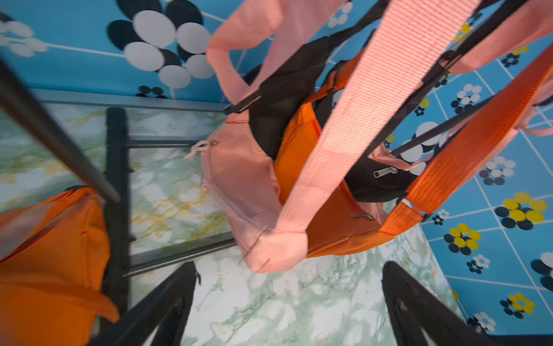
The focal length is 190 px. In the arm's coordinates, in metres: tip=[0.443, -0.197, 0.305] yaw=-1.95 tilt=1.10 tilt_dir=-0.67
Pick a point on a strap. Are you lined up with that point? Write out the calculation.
Strap: at (488, 132)
Going straight down, the gripper lands at: (197, 285)
Gap right in the image ≈ 0.139 m
Gap up in the image ≈ 0.088 m
Image right, in the arm's axes = (cos(yaw), sin(yaw)) = (cos(-1.95), sin(-1.95)) = (-0.370, -0.929)
Image up, in the arm's axes = (-sin(yaw), cos(yaw)) = (0.929, -0.370)
Move = gap right * image right + gap up * image up = 0.139 * (-0.370, -0.929) + 0.088 * (0.929, -0.370) = (0.030, -0.162) m
Target = tip + move = (0.443, -0.197) + (0.030, -0.162) = (0.473, -0.359) m
Length of the move = sqrt(0.030^2 + (-0.162)^2) = 0.165 m
Lined up (within 0.02 m)? 0.165 >= 0.02, so no
